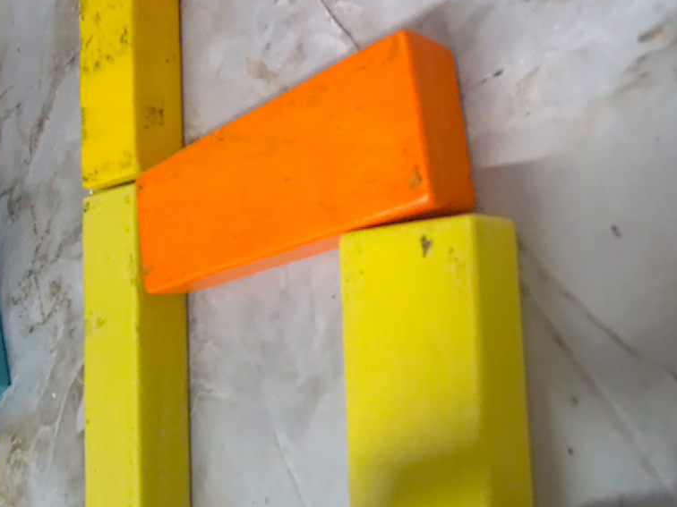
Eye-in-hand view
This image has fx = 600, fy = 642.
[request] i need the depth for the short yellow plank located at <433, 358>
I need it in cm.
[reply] 9cm
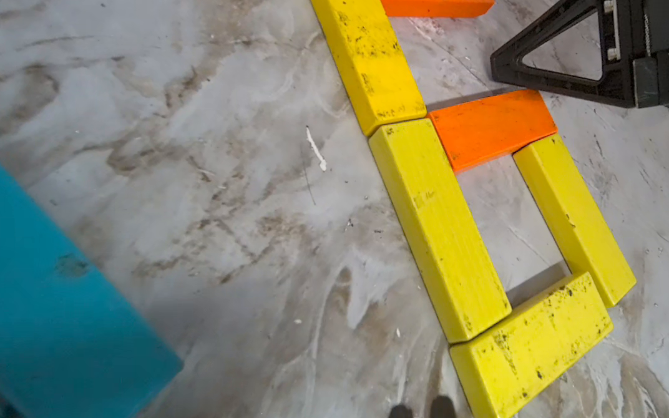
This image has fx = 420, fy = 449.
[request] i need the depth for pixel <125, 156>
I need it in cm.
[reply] 15cm
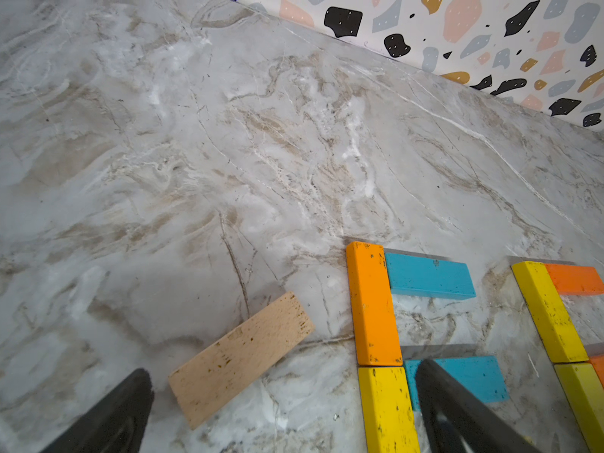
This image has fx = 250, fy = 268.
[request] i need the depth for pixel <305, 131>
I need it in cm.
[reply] 27cm
